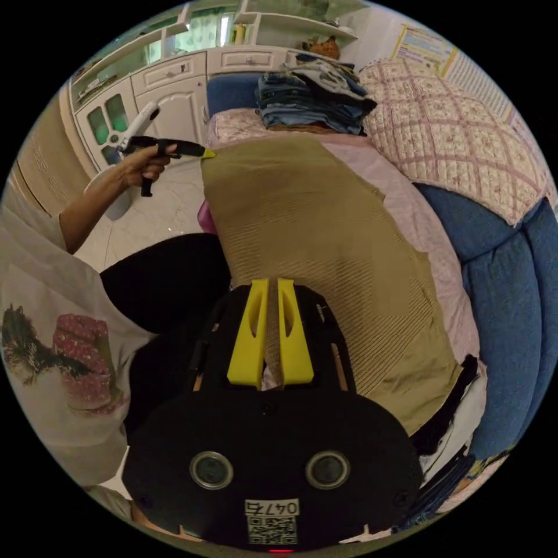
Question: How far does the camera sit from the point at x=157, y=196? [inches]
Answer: 57.1

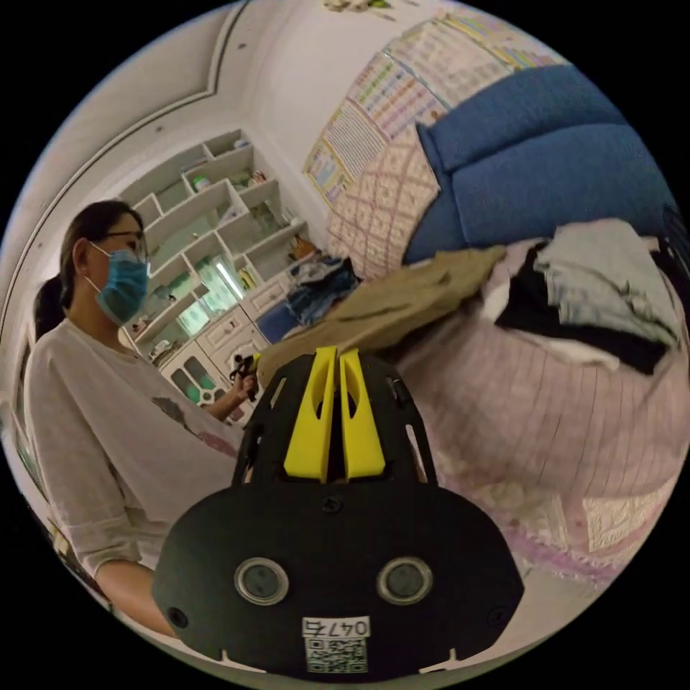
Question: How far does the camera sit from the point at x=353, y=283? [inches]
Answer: 72.7

